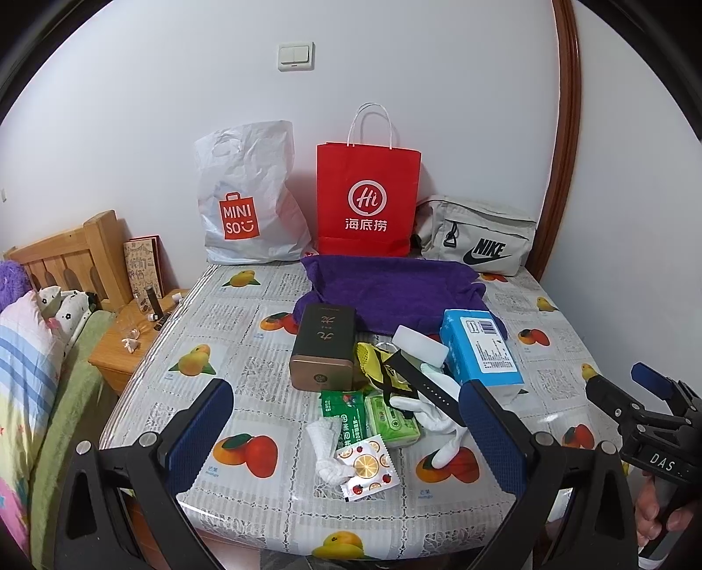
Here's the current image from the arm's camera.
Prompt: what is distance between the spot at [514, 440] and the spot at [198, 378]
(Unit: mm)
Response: 402 mm

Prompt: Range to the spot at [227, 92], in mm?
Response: 491 mm

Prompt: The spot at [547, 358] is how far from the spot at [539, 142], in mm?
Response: 648 mm

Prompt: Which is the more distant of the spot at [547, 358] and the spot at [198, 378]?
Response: The spot at [547, 358]

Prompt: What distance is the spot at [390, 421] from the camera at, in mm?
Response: 291 mm

